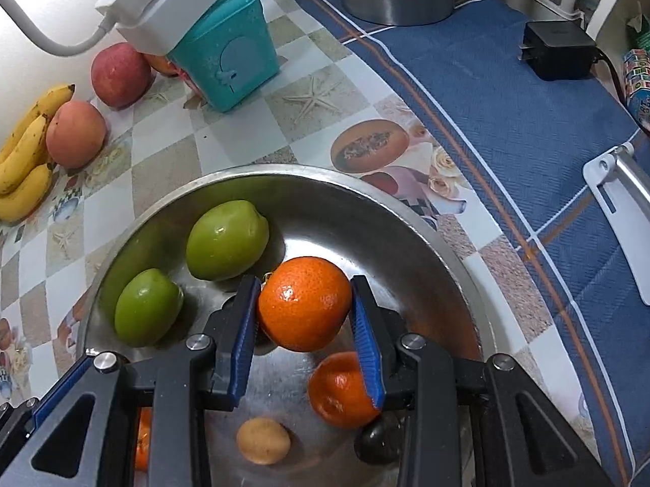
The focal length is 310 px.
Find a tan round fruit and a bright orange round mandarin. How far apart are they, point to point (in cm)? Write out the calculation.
Tan round fruit: pixel (264, 441), depth: about 11.3 cm
Bright orange round mandarin: pixel (303, 303), depth: about 9.6 cm
Gap in the image plane: about 8.1 cm
Depth gap = 11.3 - 9.6 = 1.7 cm
Distance = sqrt(gap in the image plane^2 + depth gap^2) = sqrt(8.1^2 + 1.7^2) = 8.3 cm
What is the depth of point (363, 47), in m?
0.24
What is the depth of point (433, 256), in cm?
12.6
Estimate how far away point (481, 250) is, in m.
0.15
